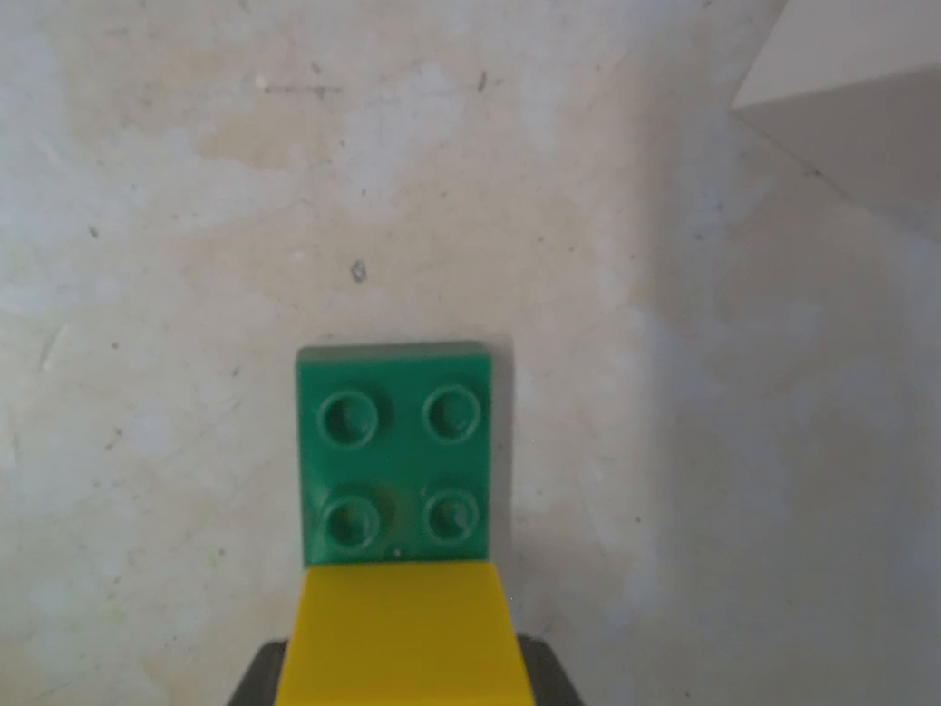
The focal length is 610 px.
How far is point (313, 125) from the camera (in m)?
0.096
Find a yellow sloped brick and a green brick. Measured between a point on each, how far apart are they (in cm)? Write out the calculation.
Yellow sloped brick: at (403, 663), depth ≈ 7.7 cm
Green brick: at (395, 450), depth ≈ 9.5 cm
Offset in the image plane ≈ 2.1 cm
Depth offset = 9.5 − 7.7 = 1.8 cm
Total distance = √(offset in the image plane² + depth offset²) = √(2.1² + 1.8²) = 2.8 cm
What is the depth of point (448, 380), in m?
0.095
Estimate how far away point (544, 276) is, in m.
0.105
